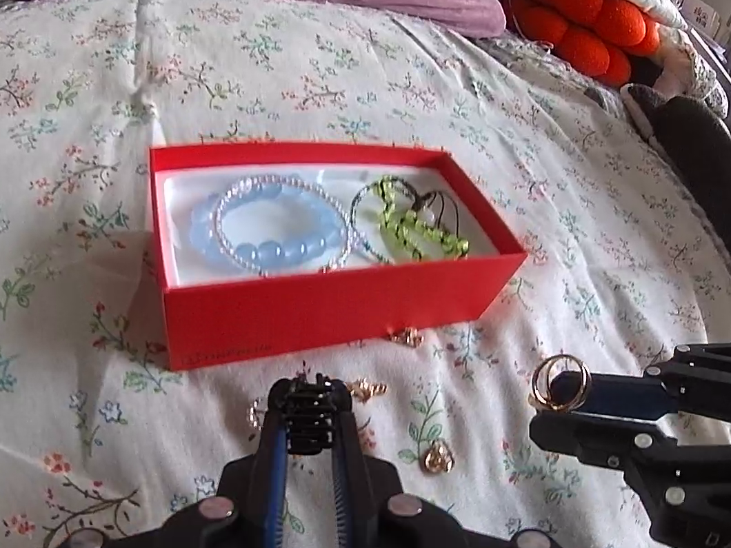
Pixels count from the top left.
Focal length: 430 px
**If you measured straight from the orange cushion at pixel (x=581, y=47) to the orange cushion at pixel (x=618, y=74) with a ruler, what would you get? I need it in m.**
0.13 m

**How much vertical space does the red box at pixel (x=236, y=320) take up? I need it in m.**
0.05 m

